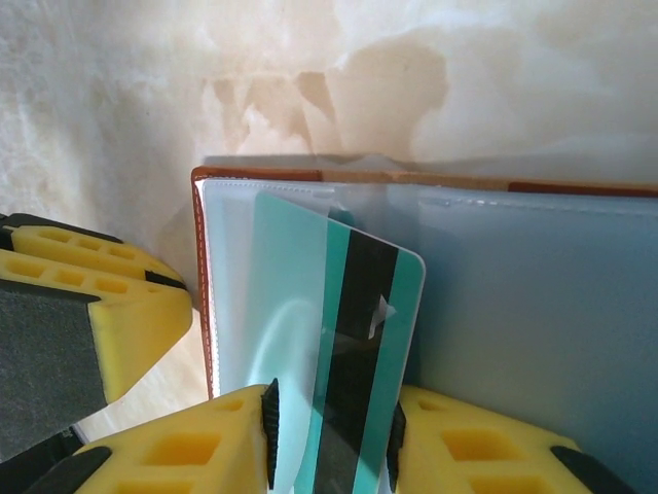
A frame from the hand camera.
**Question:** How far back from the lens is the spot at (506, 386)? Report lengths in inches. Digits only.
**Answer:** 3

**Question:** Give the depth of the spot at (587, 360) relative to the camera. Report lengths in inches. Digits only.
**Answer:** 3

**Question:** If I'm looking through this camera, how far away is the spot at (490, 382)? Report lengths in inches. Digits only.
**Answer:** 3

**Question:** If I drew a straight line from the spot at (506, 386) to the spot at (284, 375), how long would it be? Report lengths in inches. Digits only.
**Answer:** 2

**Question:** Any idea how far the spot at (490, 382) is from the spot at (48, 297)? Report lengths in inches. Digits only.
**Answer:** 4

